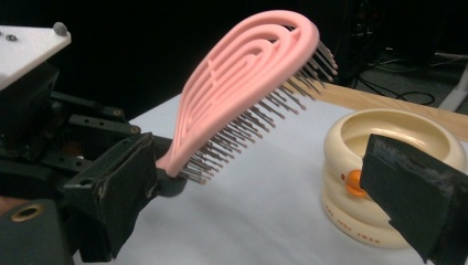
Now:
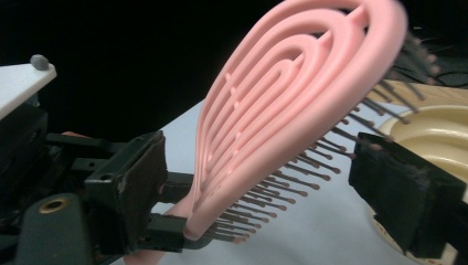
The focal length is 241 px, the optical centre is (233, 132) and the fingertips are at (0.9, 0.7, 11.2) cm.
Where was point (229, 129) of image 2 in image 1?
[207, 99]
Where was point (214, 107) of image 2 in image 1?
[197, 84]
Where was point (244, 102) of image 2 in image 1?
[220, 81]
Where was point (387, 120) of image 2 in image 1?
[341, 118]
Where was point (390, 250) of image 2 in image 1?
[334, 228]
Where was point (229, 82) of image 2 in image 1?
[210, 66]
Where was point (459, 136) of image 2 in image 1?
[395, 136]
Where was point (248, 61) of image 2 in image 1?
[226, 53]
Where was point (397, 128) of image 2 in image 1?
[349, 125]
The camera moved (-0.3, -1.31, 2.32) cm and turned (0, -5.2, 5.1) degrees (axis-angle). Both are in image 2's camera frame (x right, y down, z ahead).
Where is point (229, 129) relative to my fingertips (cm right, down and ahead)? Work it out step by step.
Match in image 1: (207, 99)
Lens distortion: small
With the camera's turn undone = (207, 99) rotated by (0, 5.2, -5.1) degrees = (226, 101)
Parallax in y = 101 - 129 = -28 px
Pixels from centre = 101 - 132 = -31 px
Depth = (focal length × move down - pixels from centre × move ahead) / parallax = (241 × (-1.31) - (-31) × 2.32) / (-28) = (-315.71 - (-71.92)) / (-28) = -243.79 / (-28) = 8.7 cm
Right of the camera = (x - centre x) × depth / focal length = (229 - 233) × 8.7 / 241 = -0.1 cm
Down from the camera = (y - centre y) × depth / focal length = (129 - 132) × 8.7 / 241 = -0.1 cm
From the fingertips = (right, down, depth) - fingertips = (-0.1, -0.1, 8.7) - (0.9, 0.7, 11.2) = (-1.0, -0.8, -2.5) cm
Between the fingers? maybe
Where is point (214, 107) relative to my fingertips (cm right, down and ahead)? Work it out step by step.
Match in image 1: (197, 84)
Lens distortion: small
With the camera's turn undone = (197, 84) rotated by (0, 5.2, -5.1) degrees = (215, 87)
Parallax in y = 87 - 107 = -20 px
Pixels from centre = 87 - 132 = -45 px
Depth = (focal length × move down - pixels from centre × move ahead) / parallax = (241 × (-1.31) - (-45) × 2.32) / (-20) = (-315.71 - (-104.4)) / (-20) = -211.31 / (-20) = 10.6 cm
Right of the camera = (x - centre x) × depth / focal length = (214 - 233) × 10.6 / 241 = -0.8 cm
Down from the camera = (y - centre y) × depth / focal length = (107 - 132) × 10.6 / 241 = -1.1 cm
From the fingertips = (right, down, depth) - fingertips = (-0.8, -1.1, 10.6) - (0.9, 0.7, 11.2) = (-1.7, -1.8, -0.6) cm
Between the fingers? no
